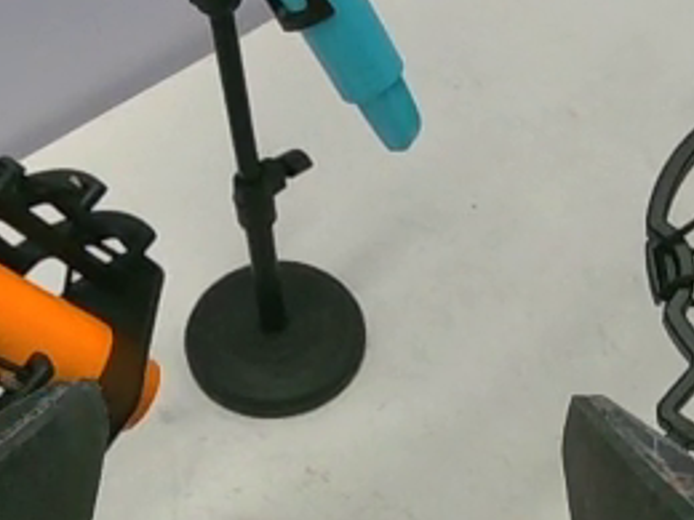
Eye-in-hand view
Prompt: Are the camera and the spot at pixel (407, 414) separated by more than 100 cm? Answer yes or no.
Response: no

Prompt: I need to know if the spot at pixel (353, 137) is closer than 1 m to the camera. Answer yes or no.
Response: yes

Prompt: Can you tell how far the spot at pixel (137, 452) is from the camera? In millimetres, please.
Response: It's about 628 mm away.

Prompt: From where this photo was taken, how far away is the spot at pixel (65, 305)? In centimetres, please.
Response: 31.7 cm, roughly.

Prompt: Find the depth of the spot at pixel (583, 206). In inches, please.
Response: I'd estimate 29.4 in.

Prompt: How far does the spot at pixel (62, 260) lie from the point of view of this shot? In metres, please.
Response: Roughly 0.335 m from the viewpoint.

